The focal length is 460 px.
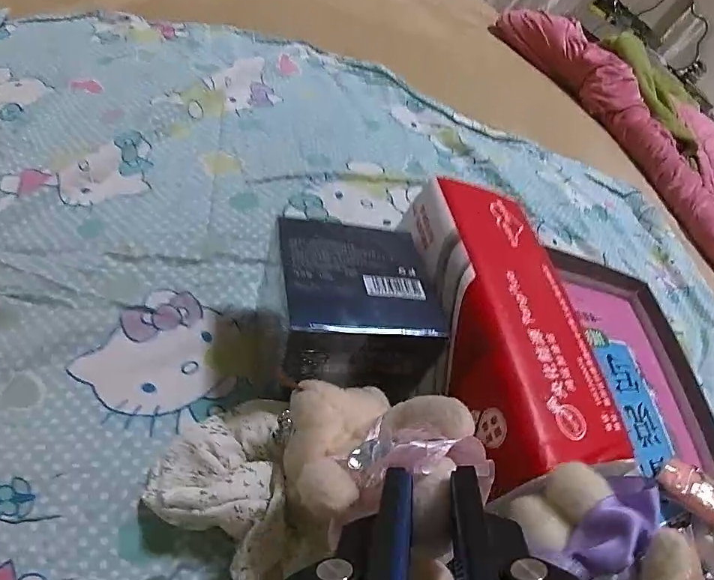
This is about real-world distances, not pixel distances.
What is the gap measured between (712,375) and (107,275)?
60.2 centimetres

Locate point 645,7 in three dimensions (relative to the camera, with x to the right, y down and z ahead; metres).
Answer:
(1.981, -2.263, 2.479)

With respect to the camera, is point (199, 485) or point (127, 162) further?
point (127, 162)

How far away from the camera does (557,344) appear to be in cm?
19.5

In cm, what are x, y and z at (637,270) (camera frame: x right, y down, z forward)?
(34.7, -3.6, 50.3)

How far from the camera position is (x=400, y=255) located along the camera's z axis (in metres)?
0.231

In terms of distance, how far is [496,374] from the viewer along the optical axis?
0.178 metres

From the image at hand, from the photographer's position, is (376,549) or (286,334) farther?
(286,334)

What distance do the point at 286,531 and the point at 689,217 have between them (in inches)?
36.56

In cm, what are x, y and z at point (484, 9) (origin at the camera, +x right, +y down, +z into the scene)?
(38.7, -99.5, 134.3)

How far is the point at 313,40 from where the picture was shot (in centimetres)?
52.6

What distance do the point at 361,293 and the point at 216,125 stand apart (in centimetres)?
23.4

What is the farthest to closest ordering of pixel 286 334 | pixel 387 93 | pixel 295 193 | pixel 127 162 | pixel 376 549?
pixel 387 93 > pixel 295 193 > pixel 127 162 > pixel 286 334 > pixel 376 549

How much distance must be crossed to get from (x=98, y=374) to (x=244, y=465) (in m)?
0.090

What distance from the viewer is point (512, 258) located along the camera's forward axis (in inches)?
8.93

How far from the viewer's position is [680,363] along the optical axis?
1.186 ft

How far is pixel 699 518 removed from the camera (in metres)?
0.241

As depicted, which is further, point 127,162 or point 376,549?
point 127,162

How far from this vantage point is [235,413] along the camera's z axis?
0.201m

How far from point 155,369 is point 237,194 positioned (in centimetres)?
14.6

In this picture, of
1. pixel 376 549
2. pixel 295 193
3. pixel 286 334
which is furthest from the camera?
pixel 295 193

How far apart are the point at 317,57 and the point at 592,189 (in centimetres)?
42.8

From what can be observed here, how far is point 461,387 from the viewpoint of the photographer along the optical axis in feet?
0.637
